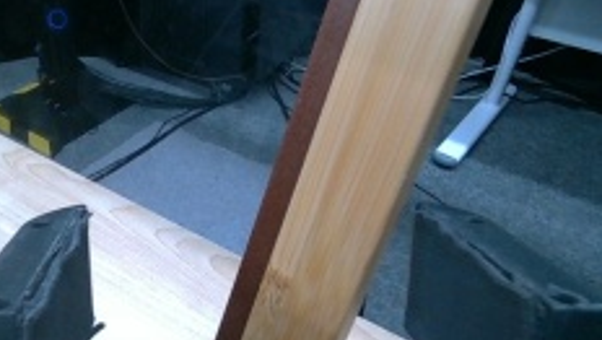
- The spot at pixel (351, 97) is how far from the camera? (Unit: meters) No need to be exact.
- 0.1 m.
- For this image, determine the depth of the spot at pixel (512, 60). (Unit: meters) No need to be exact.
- 1.8 m.
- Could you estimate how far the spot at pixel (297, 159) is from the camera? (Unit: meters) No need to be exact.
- 0.1 m.
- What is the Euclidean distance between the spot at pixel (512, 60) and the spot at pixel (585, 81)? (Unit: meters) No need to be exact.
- 0.3 m.
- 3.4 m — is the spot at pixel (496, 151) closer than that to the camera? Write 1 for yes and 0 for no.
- 1
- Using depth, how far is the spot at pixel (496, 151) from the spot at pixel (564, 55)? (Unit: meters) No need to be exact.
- 0.5 m.
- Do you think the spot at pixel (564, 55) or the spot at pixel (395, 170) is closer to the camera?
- The spot at pixel (395, 170).
